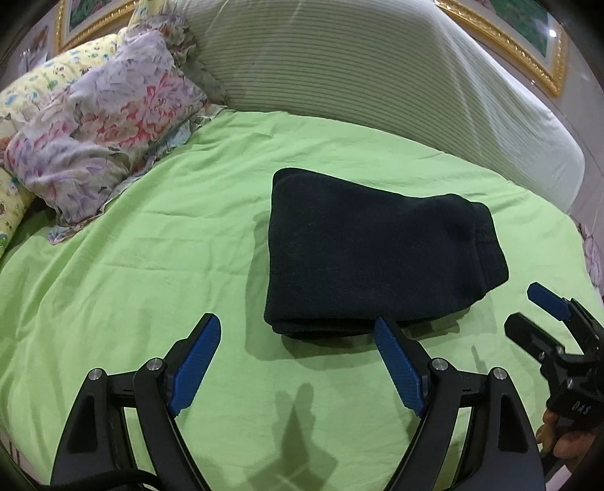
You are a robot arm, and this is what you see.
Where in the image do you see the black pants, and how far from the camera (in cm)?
(377, 260), 18.7 centimetres
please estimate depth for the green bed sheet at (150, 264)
22.7 centimetres
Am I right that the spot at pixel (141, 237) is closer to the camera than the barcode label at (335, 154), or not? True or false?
not in frame
